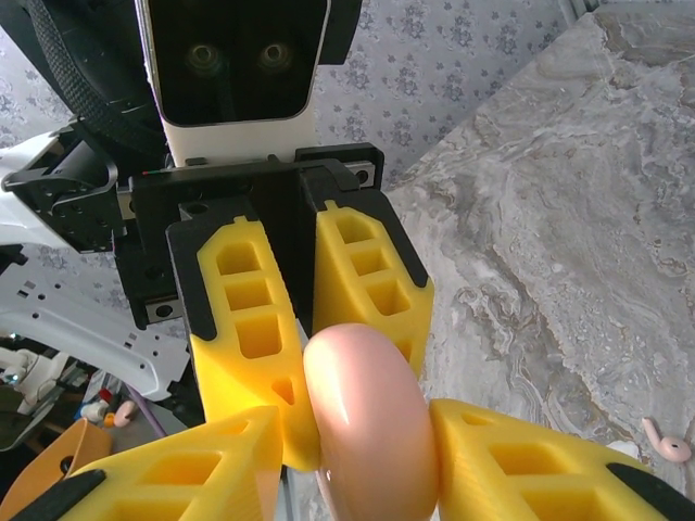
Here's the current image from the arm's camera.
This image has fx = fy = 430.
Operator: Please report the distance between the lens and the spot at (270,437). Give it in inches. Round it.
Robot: The spot at (270,437) sits 3 inches from the camera.
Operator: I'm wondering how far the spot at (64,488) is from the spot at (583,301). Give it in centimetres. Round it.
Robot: The segment joining the spot at (583,301) and the spot at (64,488) has a length of 41 centimetres.
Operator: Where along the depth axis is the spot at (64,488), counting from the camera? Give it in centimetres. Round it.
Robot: The spot at (64,488) lies at roughly 6 centimetres from the camera.
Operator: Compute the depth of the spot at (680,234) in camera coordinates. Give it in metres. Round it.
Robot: Seen from the camera, the spot at (680,234) lies at a depth of 0.36 metres.
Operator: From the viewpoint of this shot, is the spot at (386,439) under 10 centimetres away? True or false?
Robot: true
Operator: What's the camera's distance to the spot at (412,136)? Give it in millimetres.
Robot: The spot at (412,136) appears at a camera distance of 756 millimetres.
